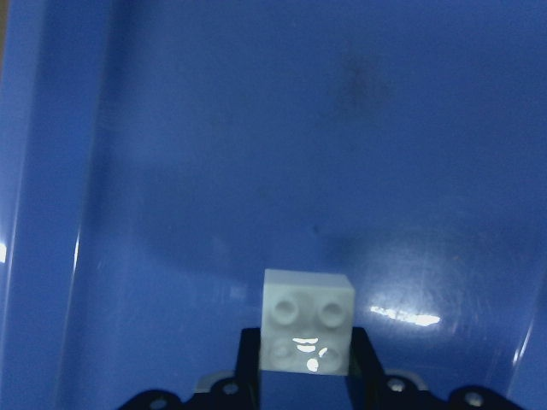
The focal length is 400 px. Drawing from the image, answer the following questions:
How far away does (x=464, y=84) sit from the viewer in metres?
0.175

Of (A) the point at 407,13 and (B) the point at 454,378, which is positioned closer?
(A) the point at 407,13

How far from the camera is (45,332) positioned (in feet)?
0.602

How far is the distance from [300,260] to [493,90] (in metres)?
0.115

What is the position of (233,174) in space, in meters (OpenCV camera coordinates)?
(-0.019, -0.015, 0.183)

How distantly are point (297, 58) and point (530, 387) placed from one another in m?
0.186

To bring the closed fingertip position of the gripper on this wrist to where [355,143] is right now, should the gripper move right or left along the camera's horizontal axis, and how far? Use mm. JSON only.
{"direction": "right", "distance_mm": 24}

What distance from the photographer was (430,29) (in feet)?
0.565

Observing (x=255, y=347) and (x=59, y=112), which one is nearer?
(x=255, y=347)

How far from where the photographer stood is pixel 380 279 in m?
0.187

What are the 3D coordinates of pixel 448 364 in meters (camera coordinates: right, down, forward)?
(0.084, 0.077, 0.193)

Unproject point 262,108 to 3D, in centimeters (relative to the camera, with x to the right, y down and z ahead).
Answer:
(-0.6, -4.4, 17.9)

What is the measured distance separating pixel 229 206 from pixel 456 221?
10.5cm

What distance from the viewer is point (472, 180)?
0.180m

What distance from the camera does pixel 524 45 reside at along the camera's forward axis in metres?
0.172

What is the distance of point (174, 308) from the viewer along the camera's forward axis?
19.3 centimetres

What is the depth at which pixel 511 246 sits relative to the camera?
0.184 m

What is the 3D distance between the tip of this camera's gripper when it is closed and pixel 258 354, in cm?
3.5

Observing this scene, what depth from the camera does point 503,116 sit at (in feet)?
0.578

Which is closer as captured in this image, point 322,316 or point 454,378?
point 322,316

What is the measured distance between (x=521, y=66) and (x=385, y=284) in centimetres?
11.4

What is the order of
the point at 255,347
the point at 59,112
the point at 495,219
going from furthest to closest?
the point at 495,219 > the point at 59,112 > the point at 255,347

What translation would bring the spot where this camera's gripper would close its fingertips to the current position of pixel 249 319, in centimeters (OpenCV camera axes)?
(-2.5, -0.3, 3.2)

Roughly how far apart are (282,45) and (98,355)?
0.173m

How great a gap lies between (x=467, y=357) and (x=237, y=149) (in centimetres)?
15.0

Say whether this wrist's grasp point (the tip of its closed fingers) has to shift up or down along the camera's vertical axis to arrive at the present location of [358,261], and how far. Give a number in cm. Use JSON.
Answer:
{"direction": "up", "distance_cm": 3.2}

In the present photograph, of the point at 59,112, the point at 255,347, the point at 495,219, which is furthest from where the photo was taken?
the point at 495,219
